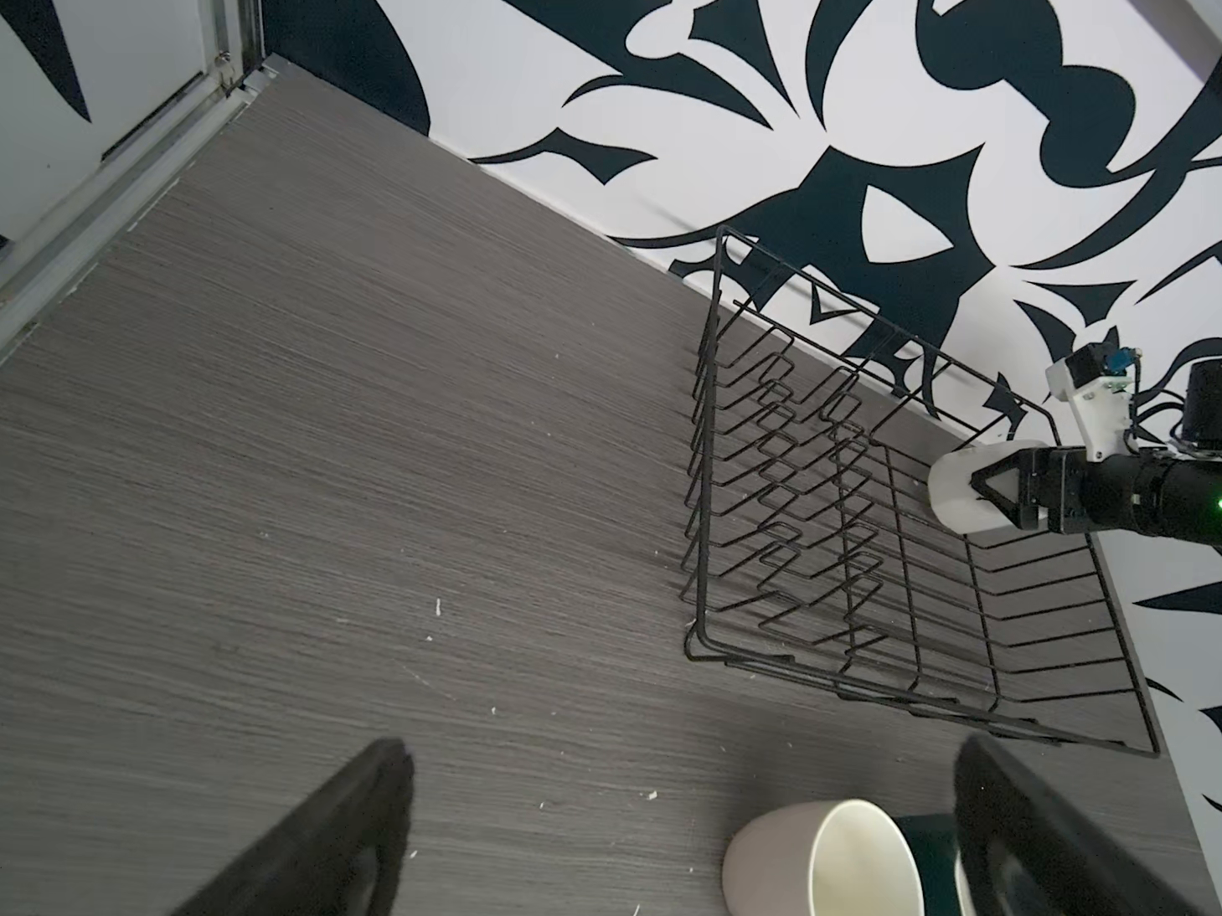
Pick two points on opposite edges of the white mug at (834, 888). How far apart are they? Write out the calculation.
Real size ≈ 11.5 cm
Endpoints: (724, 888), (920, 888)
Size in pixels = 920 − 724 = 196 px
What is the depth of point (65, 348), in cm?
31.2
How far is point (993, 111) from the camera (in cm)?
49.0
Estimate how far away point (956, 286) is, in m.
0.629
